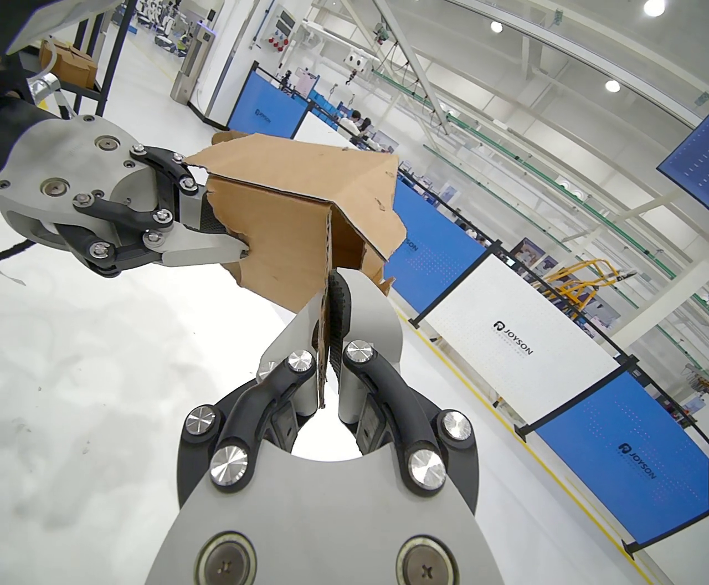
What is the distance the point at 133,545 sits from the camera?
0.215 m

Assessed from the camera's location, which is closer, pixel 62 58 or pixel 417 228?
pixel 62 58

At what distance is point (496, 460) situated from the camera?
5.890ft

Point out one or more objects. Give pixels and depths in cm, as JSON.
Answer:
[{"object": "carton", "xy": [299, 221], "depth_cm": 13.9}]

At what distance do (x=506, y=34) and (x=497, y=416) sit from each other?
189.11 inches

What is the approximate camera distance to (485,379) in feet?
8.839

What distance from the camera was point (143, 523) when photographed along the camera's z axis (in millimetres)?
230

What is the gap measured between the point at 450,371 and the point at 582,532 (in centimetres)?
151.9

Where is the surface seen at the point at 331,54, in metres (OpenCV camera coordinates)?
(-0.091, -3.913, 4.329)

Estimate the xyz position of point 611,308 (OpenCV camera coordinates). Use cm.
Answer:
(340.5, 30.5, 299.1)

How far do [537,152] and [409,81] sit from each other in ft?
7.902

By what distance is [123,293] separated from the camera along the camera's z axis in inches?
15.39

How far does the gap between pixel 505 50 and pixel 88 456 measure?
213.34 inches

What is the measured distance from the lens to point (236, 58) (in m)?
3.375

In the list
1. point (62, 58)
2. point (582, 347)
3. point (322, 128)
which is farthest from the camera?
point (322, 128)

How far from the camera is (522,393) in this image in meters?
2.500

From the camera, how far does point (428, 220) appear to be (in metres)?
2.629

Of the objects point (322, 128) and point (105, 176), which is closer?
point (105, 176)
